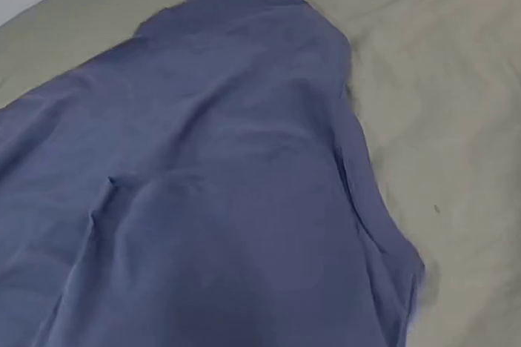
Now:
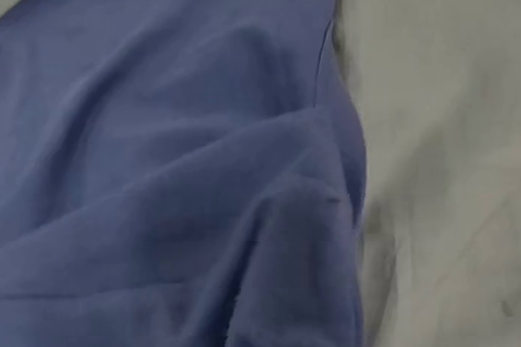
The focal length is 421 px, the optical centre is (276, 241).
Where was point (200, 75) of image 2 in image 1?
[271, 103]
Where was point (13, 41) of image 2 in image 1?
[117, 72]
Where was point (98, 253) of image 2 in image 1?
[214, 186]
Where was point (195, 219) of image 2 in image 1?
[273, 170]
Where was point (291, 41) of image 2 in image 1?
[324, 87]
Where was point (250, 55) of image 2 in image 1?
[301, 94]
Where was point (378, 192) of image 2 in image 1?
[370, 162]
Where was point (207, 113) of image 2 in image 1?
[276, 123]
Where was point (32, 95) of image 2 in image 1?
[143, 108]
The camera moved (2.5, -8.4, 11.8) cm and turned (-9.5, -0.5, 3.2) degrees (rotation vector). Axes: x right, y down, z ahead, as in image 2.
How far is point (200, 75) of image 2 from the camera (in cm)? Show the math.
Same point in image 1: (271, 103)
Lens distortion: too large to triangulate
Depth ≈ 17.9 cm
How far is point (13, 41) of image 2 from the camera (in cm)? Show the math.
Same point in image 1: (117, 72)
Lens distortion: too large to triangulate
Depth ≈ 27.2 cm
